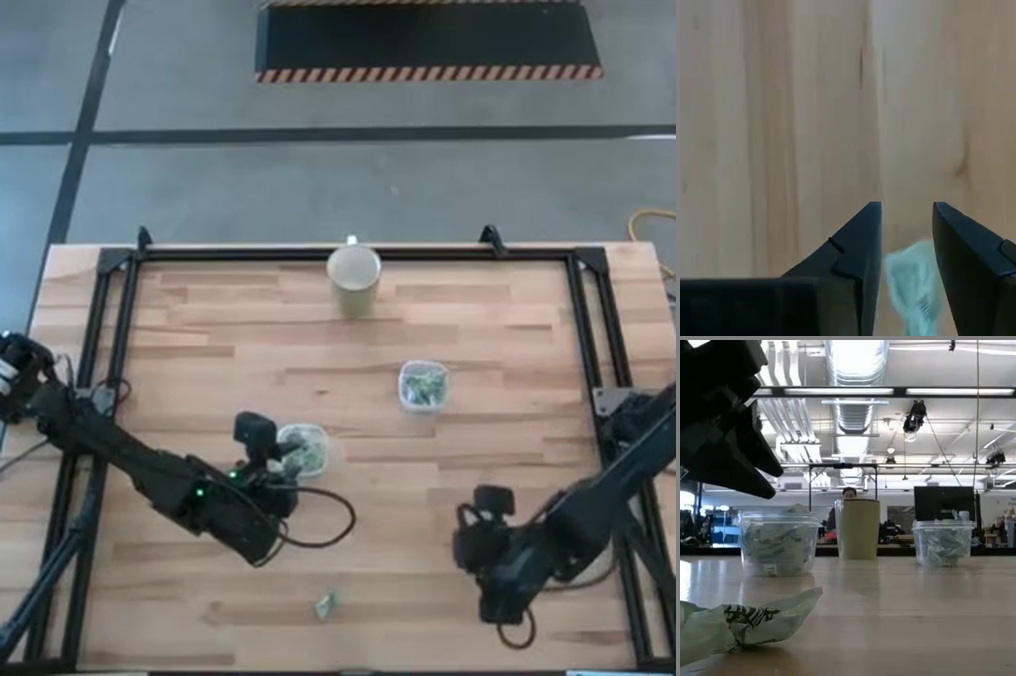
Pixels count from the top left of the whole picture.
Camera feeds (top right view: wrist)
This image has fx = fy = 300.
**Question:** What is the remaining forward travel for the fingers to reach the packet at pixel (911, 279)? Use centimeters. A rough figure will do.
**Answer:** Approx. 2 centimeters.

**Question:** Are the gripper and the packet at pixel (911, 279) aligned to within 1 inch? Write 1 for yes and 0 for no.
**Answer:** 0

